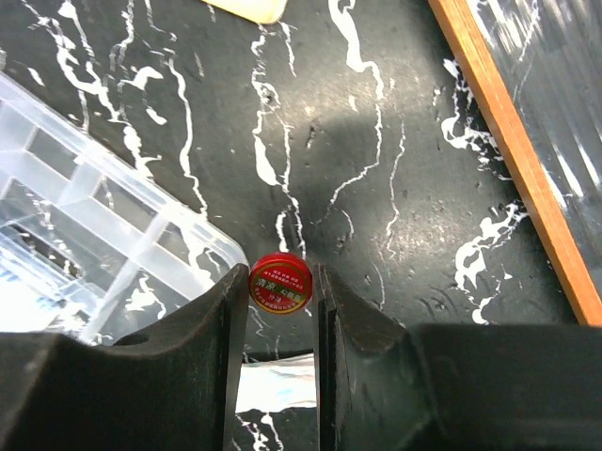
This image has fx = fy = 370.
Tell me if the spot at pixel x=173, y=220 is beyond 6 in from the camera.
Yes

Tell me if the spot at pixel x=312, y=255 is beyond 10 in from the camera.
No

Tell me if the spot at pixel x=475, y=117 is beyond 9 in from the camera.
No

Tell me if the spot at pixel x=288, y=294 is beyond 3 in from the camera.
Yes

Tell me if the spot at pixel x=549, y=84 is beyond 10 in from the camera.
No

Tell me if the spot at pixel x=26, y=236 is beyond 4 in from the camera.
Yes

